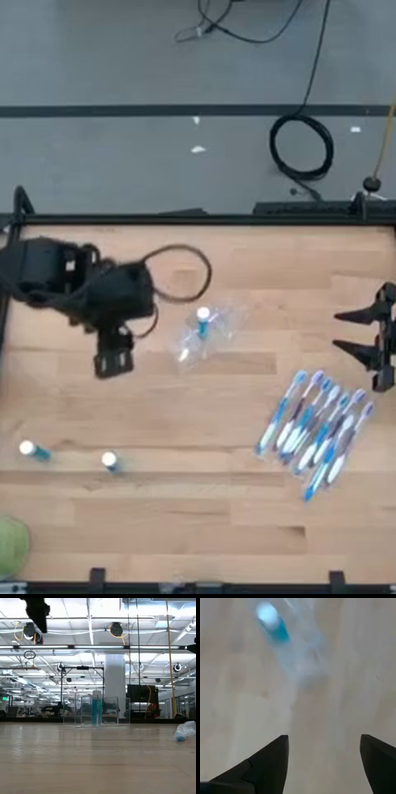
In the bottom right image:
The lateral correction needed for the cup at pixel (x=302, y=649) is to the left.
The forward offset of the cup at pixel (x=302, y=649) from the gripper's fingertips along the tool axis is 242 mm.
